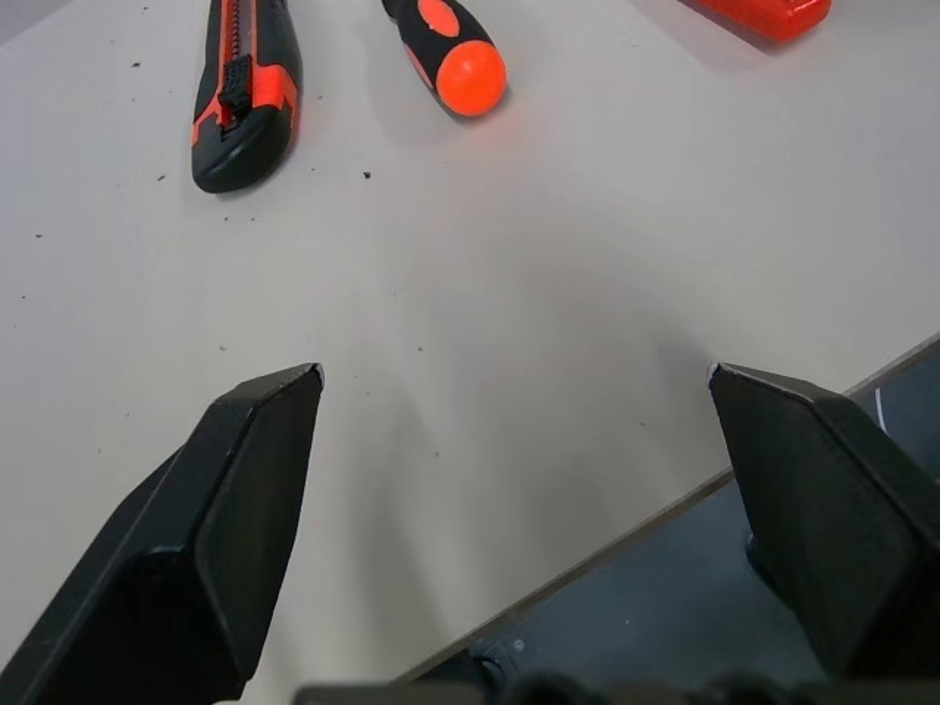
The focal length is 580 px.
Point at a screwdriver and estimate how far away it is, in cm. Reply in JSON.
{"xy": [451, 52], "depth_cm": 16.4}
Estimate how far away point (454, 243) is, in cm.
15.5
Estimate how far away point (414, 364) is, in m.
0.141
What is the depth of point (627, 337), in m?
0.129
